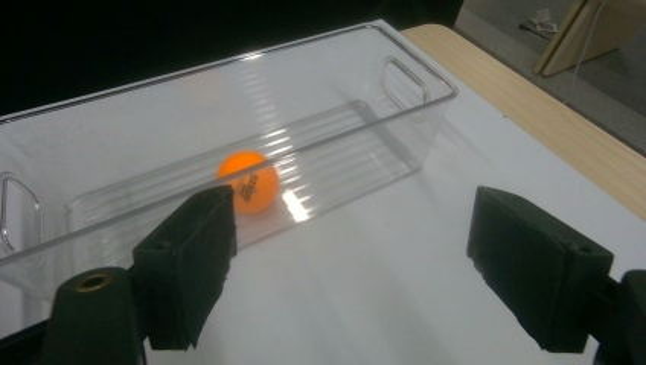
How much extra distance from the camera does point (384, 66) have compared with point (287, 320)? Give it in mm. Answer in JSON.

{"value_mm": 71}

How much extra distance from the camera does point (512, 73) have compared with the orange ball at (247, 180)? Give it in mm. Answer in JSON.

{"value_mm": 207}

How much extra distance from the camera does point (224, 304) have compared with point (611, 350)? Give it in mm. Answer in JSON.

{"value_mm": 133}

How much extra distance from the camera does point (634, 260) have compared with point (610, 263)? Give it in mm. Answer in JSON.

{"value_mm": 156}

